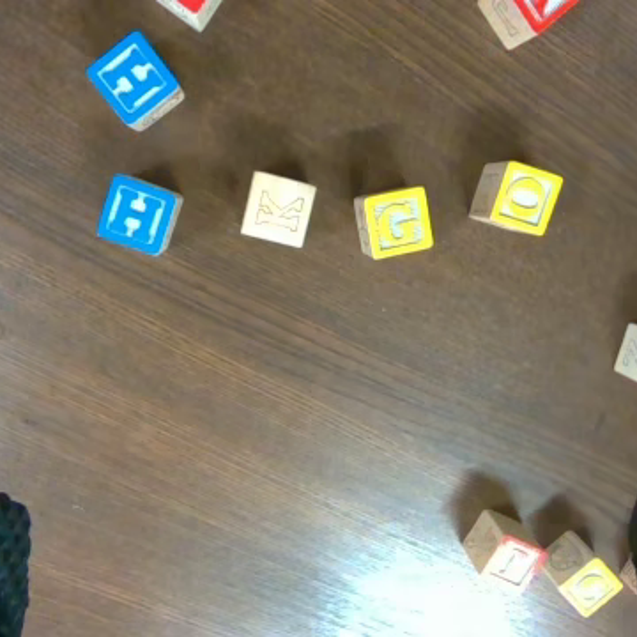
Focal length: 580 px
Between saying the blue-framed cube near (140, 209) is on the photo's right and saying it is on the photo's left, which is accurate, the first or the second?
the second

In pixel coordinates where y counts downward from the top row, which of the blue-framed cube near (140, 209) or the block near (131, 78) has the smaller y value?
the block

